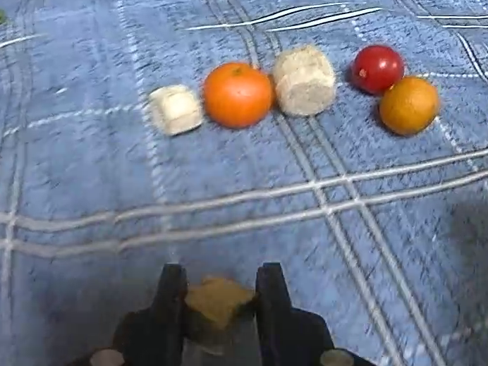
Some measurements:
Which direction, right or left in the image, do you nudge the pale cylinder near <304, 82> to move it farther from the red tomato near <378, 69>?
[1] right
[2] left
[2] left

Sliding the pale cylinder near <304, 82> straight sideways in the image until it meets the small white cube near <177, 110>, which direction would it travel: left or right?
[1] left
[2] right
[1] left

Which word wrongly describes where the orange near <238, 94> is relative to the red tomato near <378, 69>, left or right?
[1] right
[2] left
[1] right

